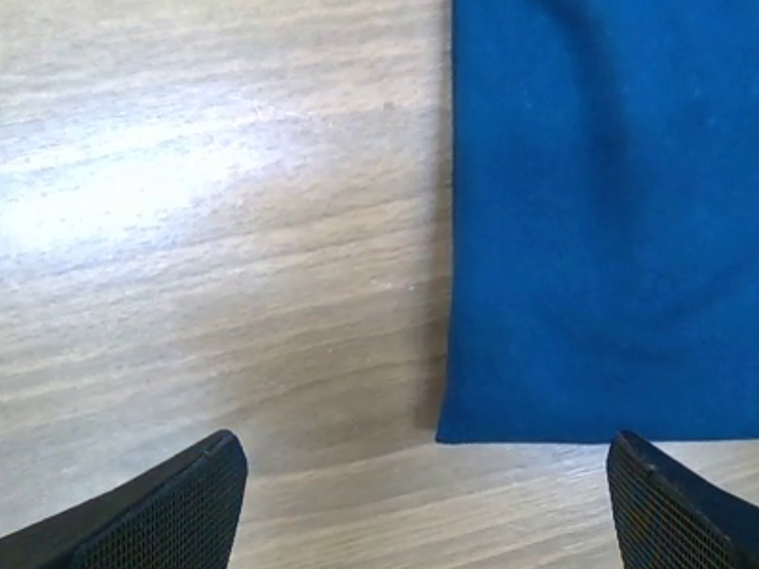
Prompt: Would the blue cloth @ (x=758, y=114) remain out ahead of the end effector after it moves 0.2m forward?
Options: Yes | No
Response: No

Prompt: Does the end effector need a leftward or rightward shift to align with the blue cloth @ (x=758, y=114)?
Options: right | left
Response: right

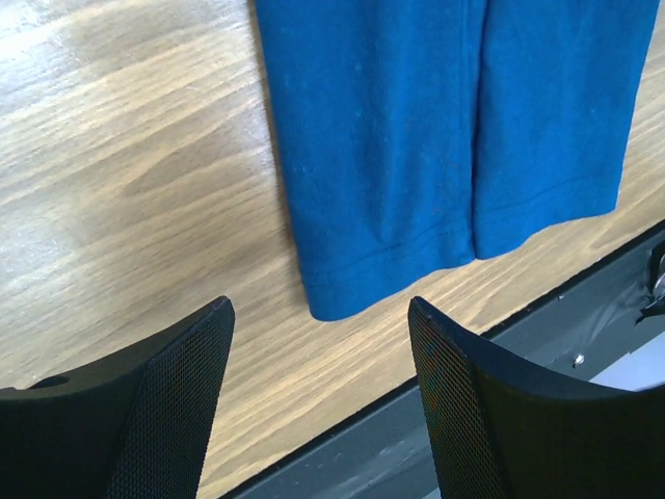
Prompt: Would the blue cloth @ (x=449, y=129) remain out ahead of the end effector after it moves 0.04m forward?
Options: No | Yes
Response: Yes

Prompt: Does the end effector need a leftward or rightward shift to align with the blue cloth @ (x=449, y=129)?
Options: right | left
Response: right

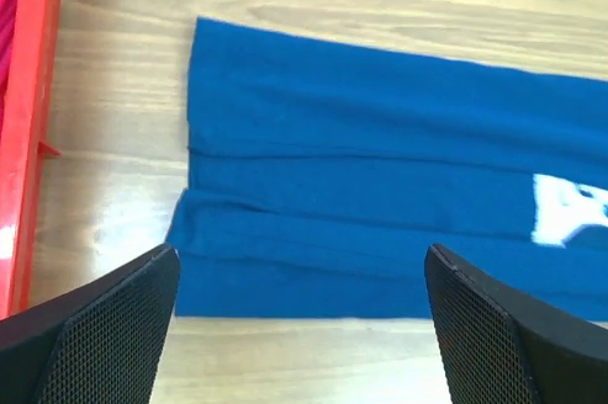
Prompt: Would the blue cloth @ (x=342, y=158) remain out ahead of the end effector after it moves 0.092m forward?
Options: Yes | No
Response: Yes

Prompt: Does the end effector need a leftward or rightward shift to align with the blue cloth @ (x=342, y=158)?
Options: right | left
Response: right

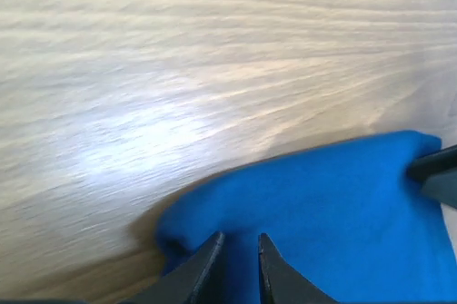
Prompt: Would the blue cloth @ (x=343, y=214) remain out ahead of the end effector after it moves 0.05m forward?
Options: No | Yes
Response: No

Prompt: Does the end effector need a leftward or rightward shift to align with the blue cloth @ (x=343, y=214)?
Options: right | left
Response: right

